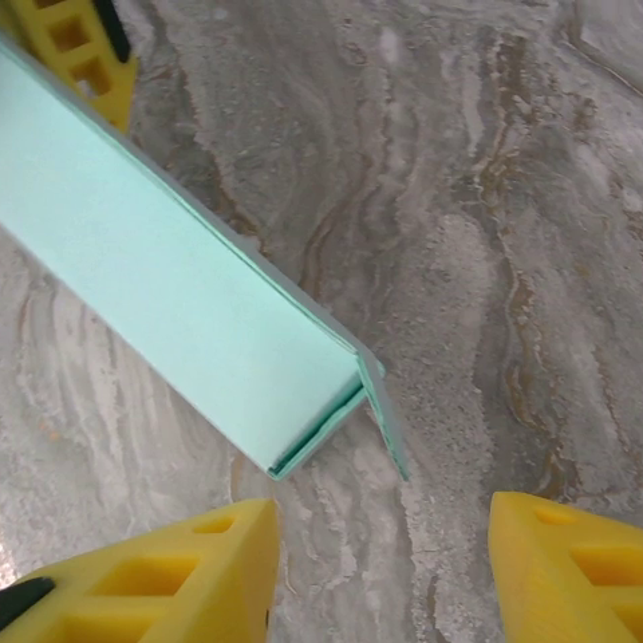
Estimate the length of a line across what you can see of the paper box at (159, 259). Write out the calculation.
Real size ≈ 3.8 cm
Opposite edges: (105, 320), (205, 208)
Size in pixels = √((205 − 105)² + (320 − 208)²) = 150 px
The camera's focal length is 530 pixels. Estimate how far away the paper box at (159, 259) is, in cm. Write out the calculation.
Distance from the camera = focal length × real size / size in pixels = 530 × 3.8 / 150 = 13.4 cm
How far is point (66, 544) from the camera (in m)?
0.22
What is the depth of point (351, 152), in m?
0.31
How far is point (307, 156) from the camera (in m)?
0.31
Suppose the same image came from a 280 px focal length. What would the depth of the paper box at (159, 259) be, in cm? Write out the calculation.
Distance from the camera = focal length × real size / size in pixels = 280 × 3.8 / 150 = 7.1 cm
